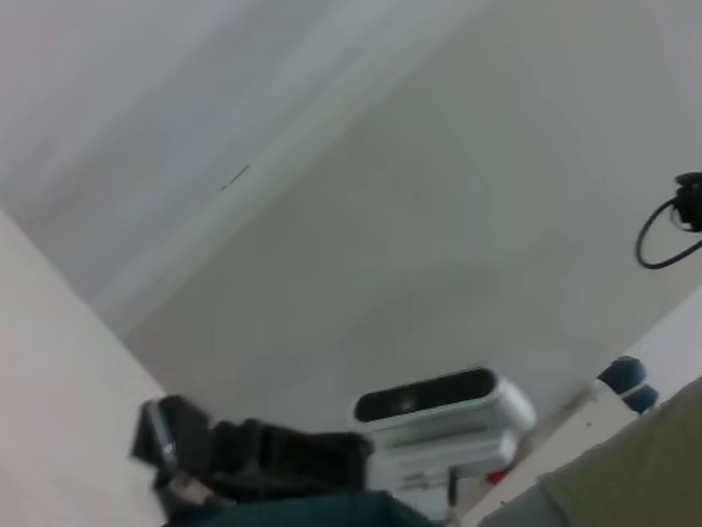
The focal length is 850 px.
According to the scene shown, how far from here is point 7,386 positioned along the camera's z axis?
536mm

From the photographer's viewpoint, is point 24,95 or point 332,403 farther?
point 332,403

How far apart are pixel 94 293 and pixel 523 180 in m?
0.795

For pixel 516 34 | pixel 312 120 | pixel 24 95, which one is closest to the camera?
pixel 24 95

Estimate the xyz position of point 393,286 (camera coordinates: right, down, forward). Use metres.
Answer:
(0.079, 0.043, 1.576)

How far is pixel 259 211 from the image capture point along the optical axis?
153.5cm

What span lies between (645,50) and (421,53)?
1.354ft

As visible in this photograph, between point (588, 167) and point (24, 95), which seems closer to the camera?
point (24, 95)

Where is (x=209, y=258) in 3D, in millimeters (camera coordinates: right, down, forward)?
(-259, -9, 1549)

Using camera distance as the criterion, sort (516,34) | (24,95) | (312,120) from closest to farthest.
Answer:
(24,95)
(312,120)
(516,34)

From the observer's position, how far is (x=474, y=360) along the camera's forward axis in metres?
1.602

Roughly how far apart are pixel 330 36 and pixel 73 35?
45.4 centimetres

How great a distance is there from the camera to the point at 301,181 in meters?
1.545

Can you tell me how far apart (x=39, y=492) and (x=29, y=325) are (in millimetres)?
182

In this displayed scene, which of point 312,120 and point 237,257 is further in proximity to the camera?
point 237,257

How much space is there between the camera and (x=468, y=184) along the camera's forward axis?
1561 millimetres

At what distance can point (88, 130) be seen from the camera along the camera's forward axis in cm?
74.4

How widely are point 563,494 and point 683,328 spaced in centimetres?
101.4

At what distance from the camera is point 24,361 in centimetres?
57.8

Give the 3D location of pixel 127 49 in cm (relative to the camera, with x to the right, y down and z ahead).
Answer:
(-17.7, -17.0, 67.3)

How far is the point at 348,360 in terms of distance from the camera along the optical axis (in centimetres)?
158.5

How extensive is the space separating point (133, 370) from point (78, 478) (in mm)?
211

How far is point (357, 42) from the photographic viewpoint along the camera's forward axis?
43.87 inches
